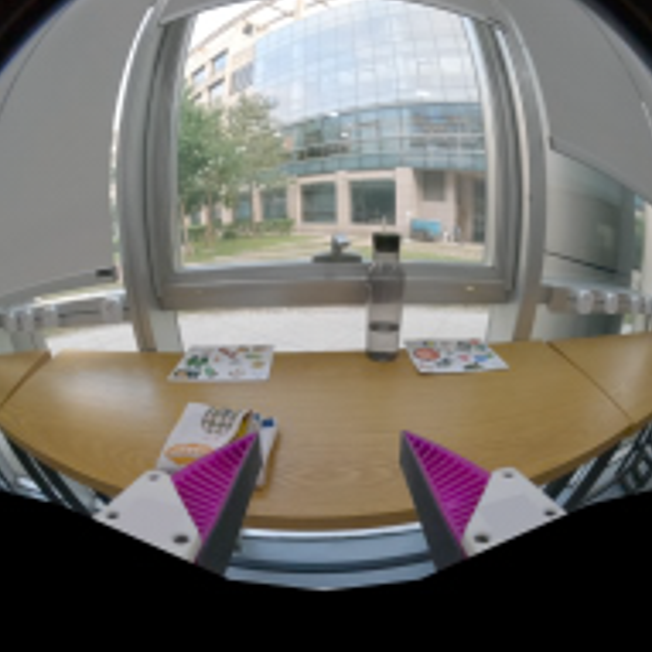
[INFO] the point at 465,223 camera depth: 26.2 in
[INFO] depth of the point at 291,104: 21.9 in
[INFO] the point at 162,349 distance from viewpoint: 26.6 in
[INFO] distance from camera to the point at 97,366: 22.4 in
